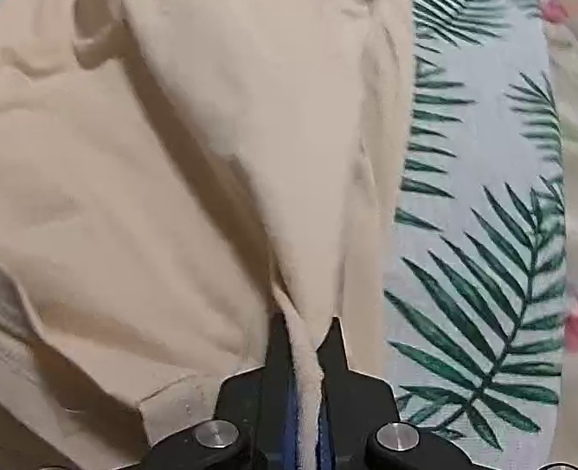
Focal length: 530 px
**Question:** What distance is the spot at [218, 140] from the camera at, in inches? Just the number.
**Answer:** 6.6

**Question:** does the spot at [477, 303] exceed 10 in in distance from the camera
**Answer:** no

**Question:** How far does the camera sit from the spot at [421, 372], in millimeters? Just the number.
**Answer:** 169

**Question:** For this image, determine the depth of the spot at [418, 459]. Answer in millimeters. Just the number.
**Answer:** 75

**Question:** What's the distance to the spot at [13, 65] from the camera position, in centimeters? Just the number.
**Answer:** 22.9

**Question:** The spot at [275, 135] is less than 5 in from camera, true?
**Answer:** no

